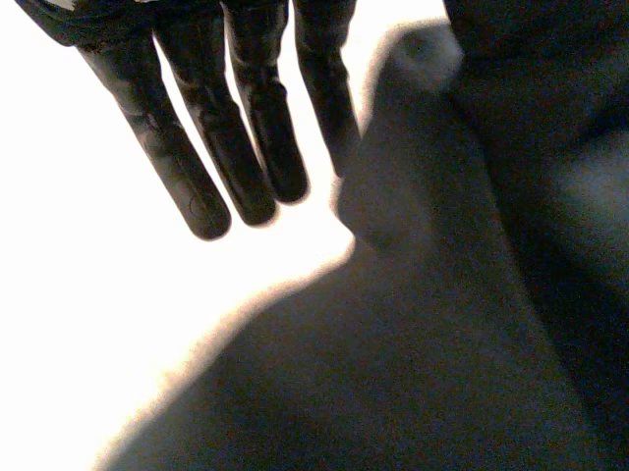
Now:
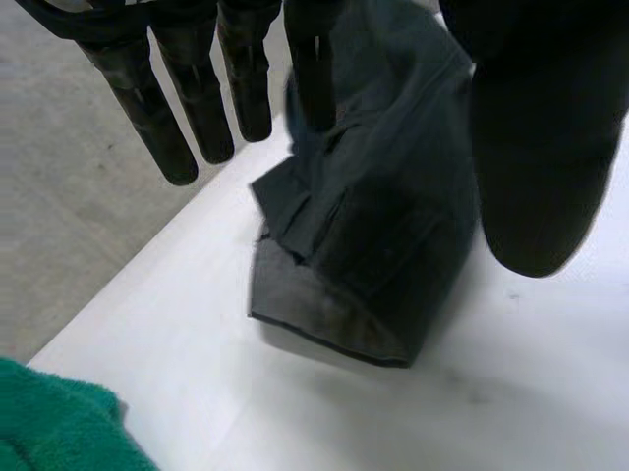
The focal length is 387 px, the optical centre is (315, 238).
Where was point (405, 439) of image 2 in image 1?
out of view
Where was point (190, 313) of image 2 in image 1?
out of view
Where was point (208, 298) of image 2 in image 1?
out of view
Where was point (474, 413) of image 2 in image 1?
out of view
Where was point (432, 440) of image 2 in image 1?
out of view
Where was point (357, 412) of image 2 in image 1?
out of view
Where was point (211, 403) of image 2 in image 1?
out of view
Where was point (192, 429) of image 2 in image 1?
out of view
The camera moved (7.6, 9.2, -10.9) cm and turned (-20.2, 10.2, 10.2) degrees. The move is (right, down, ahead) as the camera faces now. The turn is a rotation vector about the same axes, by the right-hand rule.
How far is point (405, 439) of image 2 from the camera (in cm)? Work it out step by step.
Same point in image 1: out of view, so can't triangulate
Depth by eye ≈ 19.4 cm
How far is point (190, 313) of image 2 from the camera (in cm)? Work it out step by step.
Same point in image 1: out of view, so can't triangulate
Depth by eye ≈ 38.6 cm
